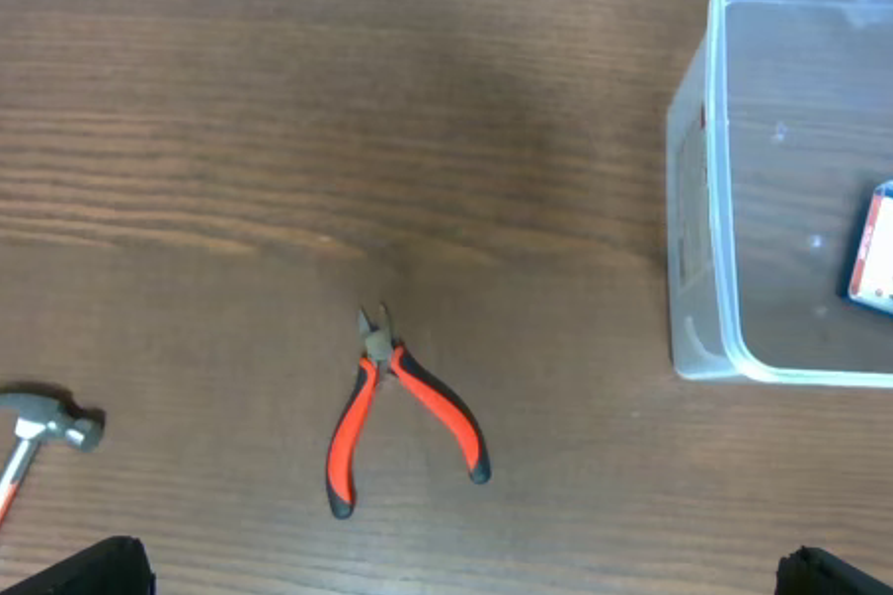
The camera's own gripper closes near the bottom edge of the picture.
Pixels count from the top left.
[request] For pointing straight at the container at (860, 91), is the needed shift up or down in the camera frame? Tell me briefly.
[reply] Up in the wrist-cam view.
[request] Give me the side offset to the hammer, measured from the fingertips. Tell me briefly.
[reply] Something like 21.0 centimeters left.
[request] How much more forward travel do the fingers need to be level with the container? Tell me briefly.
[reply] I'd say 33.0 centimeters.
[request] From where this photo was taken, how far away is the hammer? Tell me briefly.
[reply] Depth: 32.0 centimeters.
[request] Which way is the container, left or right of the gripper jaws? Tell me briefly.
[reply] Should be right.
